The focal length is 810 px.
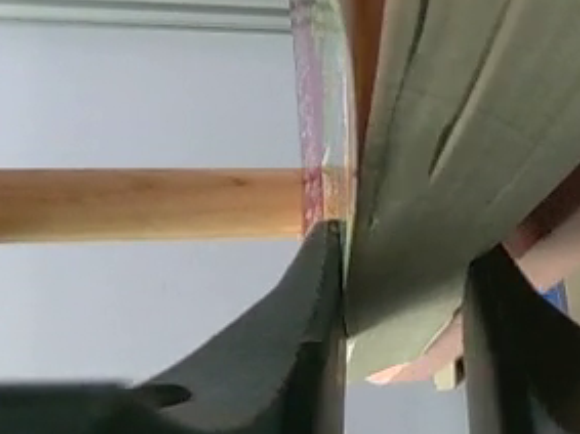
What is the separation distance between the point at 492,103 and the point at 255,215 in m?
0.266

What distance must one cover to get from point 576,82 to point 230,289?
720 mm

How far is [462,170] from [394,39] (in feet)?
0.094

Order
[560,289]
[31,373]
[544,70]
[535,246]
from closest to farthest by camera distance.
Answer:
1. [544,70]
2. [535,246]
3. [560,289]
4. [31,373]

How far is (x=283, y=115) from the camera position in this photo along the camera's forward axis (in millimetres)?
806

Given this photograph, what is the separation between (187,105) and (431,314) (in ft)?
2.169

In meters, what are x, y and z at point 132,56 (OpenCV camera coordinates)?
(-0.149, -0.155, 0.791)

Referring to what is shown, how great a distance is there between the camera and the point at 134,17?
780mm

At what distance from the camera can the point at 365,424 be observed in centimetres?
79.1

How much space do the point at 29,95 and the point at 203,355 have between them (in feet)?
2.399

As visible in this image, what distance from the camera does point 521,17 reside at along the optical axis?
6.4cm

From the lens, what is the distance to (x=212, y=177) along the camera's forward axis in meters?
0.340

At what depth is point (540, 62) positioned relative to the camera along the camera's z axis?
0.071m

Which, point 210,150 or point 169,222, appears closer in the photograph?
point 169,222

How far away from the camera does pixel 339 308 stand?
12.0 centimetres

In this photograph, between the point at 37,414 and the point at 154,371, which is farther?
the point at 154,371

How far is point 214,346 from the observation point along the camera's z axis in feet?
0.311

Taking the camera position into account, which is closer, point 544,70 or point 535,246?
point 544,70

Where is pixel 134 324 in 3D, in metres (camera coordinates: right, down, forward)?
(-0.138, 0.096, 0.771)

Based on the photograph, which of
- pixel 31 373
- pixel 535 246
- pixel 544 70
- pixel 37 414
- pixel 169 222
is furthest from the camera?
pixel 31 373

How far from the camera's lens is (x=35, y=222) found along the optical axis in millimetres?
327

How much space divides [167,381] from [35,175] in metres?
0.265

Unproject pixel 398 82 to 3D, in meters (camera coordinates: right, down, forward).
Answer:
(0.010, -0.013, 0.074)
